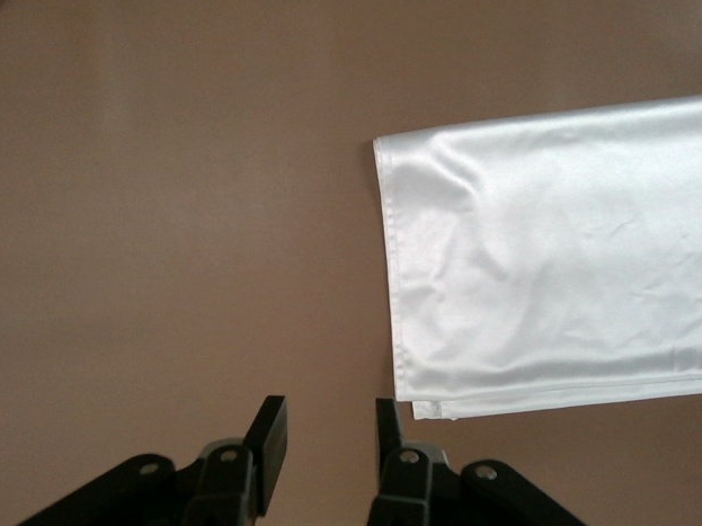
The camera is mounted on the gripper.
Q1. Looking at this photo, what's the depth of pixel (7,239)? Roughly is fine.
A1. around 539 mm

Q2. What distance separates pixel (20,382) from the camera? Roughly is fine.
A2. around 557 mm

Q3. Pixel (593,355) — depth? Roughly is fine.
A3. around 524 mm

Q4. What distance is pixel (83,11) from the camera at? Roughly is fine.
A4. around 508 mm

Q5. How far is pixel (125,135) from where the picture was taken? Roughly is fine.
A5. around 521 mm

Q6. Need depth of pixel (82,477) from the camera. Roughly is fine.
A6. around 567 mm

Q7. Along the viewing direction, how far away is pixel (661,492)? Roughly is fine.
A7. around 551 mm

